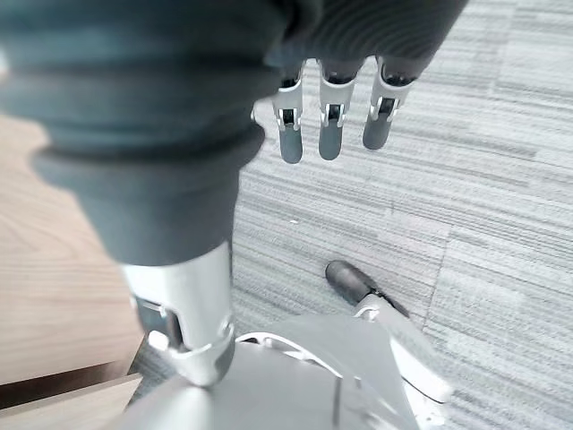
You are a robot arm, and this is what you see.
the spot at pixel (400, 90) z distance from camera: 13.6 cm
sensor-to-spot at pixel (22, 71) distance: 4.3 cm
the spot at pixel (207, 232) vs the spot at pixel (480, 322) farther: the spot at pixel (480, 322)
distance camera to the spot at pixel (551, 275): 48.7 cm
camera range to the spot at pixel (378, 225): 58.5 cm
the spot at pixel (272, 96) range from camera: 6.3 cm
